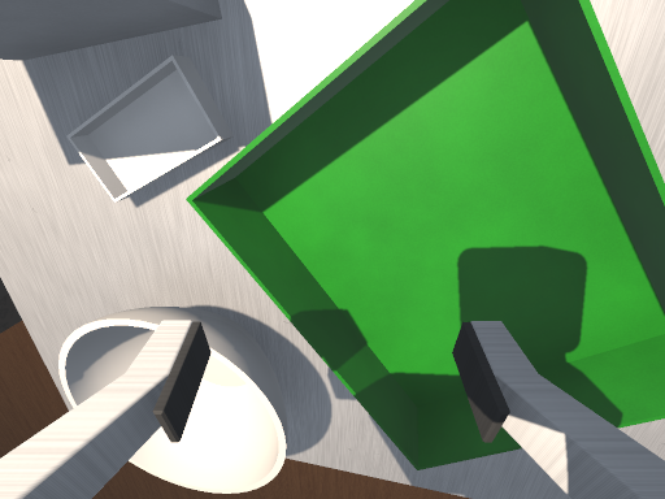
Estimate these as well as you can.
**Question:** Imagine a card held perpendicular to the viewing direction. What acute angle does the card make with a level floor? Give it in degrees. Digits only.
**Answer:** 29

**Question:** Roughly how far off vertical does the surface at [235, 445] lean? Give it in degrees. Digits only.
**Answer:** 32

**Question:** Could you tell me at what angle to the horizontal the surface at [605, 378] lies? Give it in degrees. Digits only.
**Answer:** 90

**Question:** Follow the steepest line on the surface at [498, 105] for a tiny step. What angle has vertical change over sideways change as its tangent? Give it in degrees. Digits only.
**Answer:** 0

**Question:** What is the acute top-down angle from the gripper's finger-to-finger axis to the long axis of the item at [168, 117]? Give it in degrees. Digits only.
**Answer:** 27

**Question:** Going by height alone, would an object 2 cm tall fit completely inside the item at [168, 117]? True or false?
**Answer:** False

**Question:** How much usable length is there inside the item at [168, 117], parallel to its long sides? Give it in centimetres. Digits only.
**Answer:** 7

